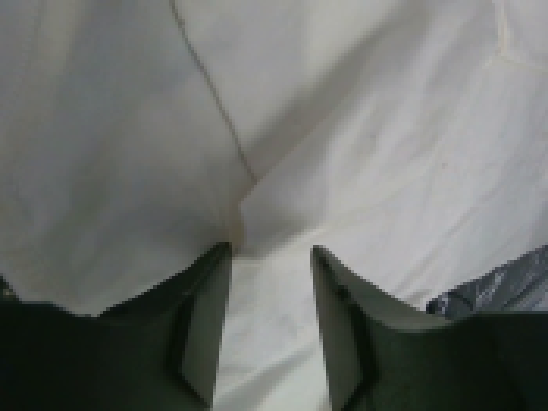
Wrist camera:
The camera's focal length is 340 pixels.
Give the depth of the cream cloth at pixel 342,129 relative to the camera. 15.2 centimeters
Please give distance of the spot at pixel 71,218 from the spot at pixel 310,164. 9.8 centimeters
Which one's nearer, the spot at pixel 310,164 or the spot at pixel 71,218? the spot at pixel 71,218
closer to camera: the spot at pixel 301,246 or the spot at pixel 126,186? the spot at pixel 126,186
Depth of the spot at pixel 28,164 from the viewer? 10.0 centimeters
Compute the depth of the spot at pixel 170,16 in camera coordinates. 10.3 centimeters
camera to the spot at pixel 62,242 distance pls 11.4 centimeters
